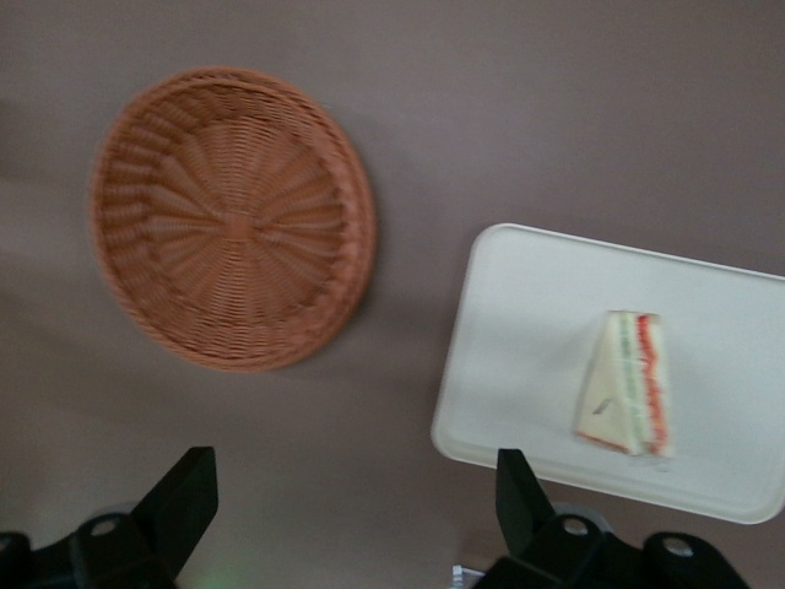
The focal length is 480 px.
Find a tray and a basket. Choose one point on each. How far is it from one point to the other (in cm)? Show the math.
Tray: at (541, 288), depth ≈ 49.3 cm
Basket: at (236, 220), depth ≈ 50.1 cm
Offset across the image ≈ 32.8 cm
Depth offset = 50.1 - 49.3 = 0.8 cm
Straight-line distance = √(offset across the image² + depth offset²) = √(32.8² + 0.8²) = 32.8 cm
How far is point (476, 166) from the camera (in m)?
0.477
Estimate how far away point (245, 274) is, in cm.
51.2
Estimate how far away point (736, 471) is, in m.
0.508
